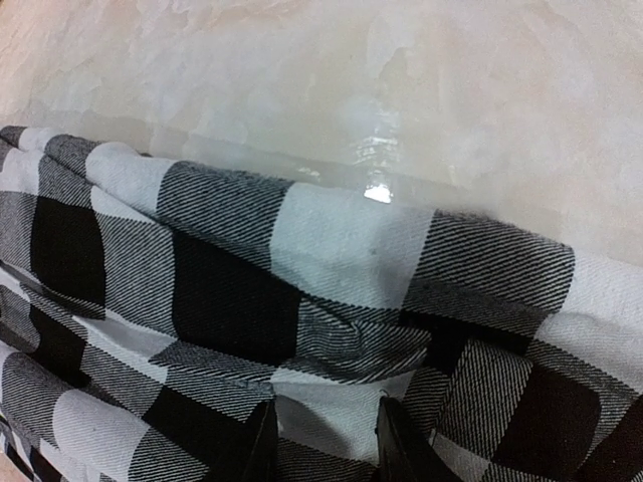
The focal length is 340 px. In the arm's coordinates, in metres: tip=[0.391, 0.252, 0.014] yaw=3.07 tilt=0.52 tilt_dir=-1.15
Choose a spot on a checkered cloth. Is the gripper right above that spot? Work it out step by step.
Checkered cloth: at (177, 295)
Where the gripper would land: (327, 416)
Error right in the picture: about -0.042 m
Error up in the picture: about 0.037 m
Picture right, in the arm's axes = (cos(yaw), sin(yaw)) = (cos(3.07), sin(3.07)) = (-0.997, 0.072)
Picture up, in the arm's axes = (-sin(yaw), cos(yaw)) = (-0.072, -0.997)
Move = error right * picture right + error up * picture up = -0.042 * (-0.997, 0.072) + 0.037 * (-0.072, -0.997) = (0.039, -0.040) m
Target = tip + move = (0.391, 0.252) + (0.039, -0.040) = (0.430, 0.212) m
Distance to move = sqrt(0.039^2 + (-0.040)^2) = 0.056 m
Lined up (within 0.02 m)? 0.056 >= 0.02, so no
